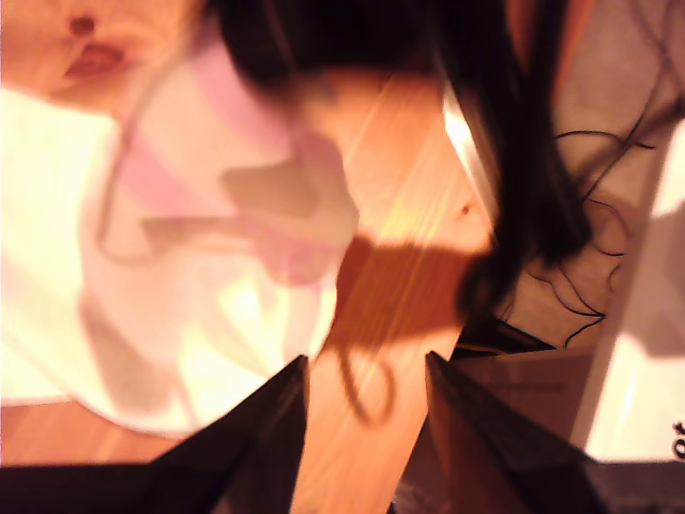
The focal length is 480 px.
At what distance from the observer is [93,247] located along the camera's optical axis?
290 mm

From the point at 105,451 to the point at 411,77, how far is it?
0.32 metres

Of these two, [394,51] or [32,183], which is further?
[394,51]

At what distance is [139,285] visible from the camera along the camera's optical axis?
0.964ft

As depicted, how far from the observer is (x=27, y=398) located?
272 millimetres

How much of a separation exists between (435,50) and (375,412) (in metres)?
0.27

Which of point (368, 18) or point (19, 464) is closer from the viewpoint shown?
point (19, 464)

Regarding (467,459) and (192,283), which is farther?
(192,283)

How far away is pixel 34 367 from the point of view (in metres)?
0.28

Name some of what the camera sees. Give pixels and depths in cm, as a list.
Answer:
- towel [214, 247]: 30.7 cm

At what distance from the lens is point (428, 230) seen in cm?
34.4

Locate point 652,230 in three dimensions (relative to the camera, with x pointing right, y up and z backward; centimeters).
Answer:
(22.9, 2.7, -37.5)

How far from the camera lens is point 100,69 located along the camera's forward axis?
305 millimetres

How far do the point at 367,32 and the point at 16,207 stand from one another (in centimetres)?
25.6

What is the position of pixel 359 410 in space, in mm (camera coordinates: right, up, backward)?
(3, -94, -316)

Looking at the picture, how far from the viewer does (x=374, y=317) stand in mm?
326

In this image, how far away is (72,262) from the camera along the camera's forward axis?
0.29 metres

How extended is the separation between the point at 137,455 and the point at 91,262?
0.12 m
